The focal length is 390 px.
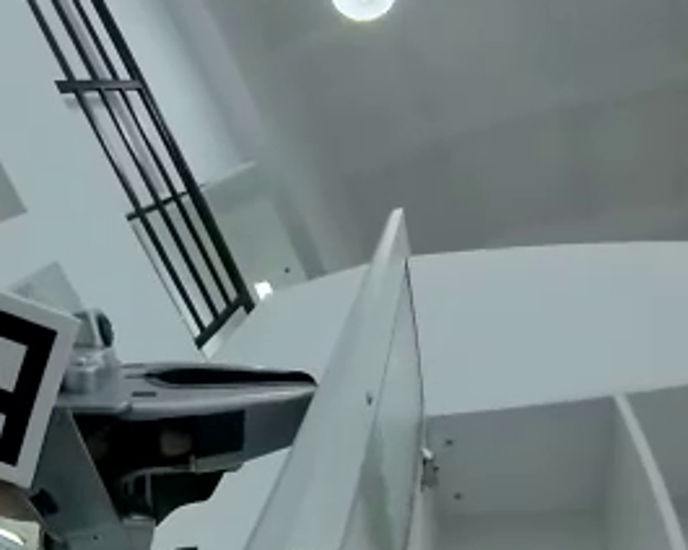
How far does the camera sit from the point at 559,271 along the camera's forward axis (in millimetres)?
1502

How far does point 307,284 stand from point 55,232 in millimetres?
1529

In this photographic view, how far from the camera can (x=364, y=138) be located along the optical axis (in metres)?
4.645

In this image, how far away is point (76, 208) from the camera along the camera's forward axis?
1365 millimetres

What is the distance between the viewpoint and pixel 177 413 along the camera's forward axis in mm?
147

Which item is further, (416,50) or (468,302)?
(416,50)

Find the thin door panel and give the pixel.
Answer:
(338, 416)

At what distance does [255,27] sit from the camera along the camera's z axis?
401.0cm

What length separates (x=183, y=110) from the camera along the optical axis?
3.086 meters

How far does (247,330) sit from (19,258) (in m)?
1.222

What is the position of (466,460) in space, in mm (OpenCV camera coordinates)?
(202, 277, 575)

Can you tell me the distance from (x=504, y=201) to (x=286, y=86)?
2.697 m

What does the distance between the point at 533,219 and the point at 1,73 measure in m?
4.877

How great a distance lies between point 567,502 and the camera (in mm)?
557

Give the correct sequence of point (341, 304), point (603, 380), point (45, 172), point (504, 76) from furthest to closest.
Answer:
point (504, 76) > point (341, 304) > point (45, 172) > point (603, 380)

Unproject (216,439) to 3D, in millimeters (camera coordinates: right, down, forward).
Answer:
(-54, 71, 154)

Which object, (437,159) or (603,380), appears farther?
(437,159)

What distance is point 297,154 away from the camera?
4370mm
